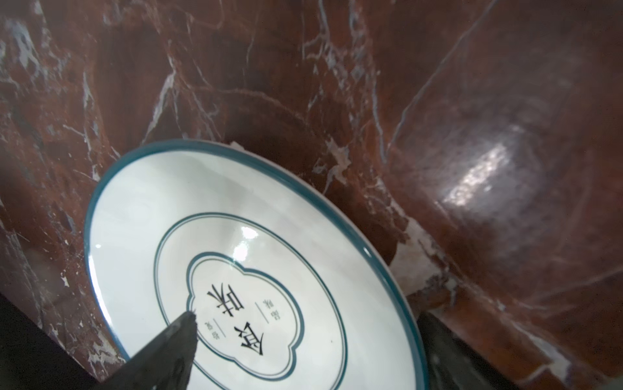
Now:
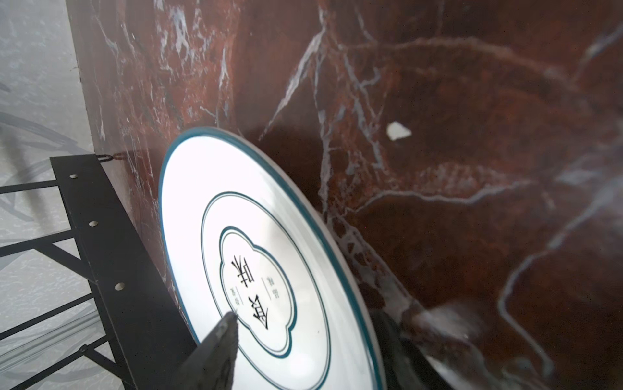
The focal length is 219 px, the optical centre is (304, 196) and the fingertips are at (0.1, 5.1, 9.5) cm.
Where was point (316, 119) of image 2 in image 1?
[181, 138]
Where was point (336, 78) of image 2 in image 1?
[190, 108]
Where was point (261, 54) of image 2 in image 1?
[124, 83]
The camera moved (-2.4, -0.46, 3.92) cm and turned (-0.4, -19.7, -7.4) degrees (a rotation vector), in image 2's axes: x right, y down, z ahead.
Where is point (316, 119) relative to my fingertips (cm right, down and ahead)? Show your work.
Same point in image 1: (181, 138)
Lens distortion: small
With the camera's turn undone = (181, 138) rotated by (0.4, 19.7, 7.4) degrees = (274, 134)
Disparity in x = 274 - 316 = -42 px
Pixels from centre = 274 - 304 = -30 px
Depth = (focal length · move right - pixels from centre · move ahead) / disparity = (219 · (-2.4) - (-30) · 3.92) / (-42) = (-525.6 - (-117.6)) / (-42) = -408 / (-42) = 9.7 cm
Right of the camera ≈ 0.5 cm
Down from the camera ≈ -3.2 cm
From the fingertips = (right, down, depth) - fingertips = (0.5, -3.2, 9.7) - (0.1, 5.1, 9.5) = (0.4, -8.3, 0.2) cm
If I closed now, would that point be between the fingertips? no
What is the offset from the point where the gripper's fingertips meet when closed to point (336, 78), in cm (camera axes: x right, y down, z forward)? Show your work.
Same point in image 1: (190, 108)
Lens distortion: small
With the camera's turn undone = (190, 108) rotated by (0.4, 19.7, 7.4) degrees = (284, 107)
Disparity in x = 284 - 336 = -52 px
Pixels from centre = 284 - 304 = -20 px
Depth = (focal length · move right - pixels from centre · move ahead) / disparity = (219 · (-2.4) - (-20) · 3.92) / (-52) = (-525.6 - (-78.4)) / (-52) = -447.2 / (-52) = 8.6 cm
Right of the camera ≈ 1.3 cm
Down from the camera ≈ -4.3 cm
From the fingertips = (right, down, depth) - fingertips = (1.3, -4.3, 8.6) - (0.1, 5.1, 9.5) = (1.2, -9.4, -0.9) cm
If I closed now, would that point be between the fingertips? no
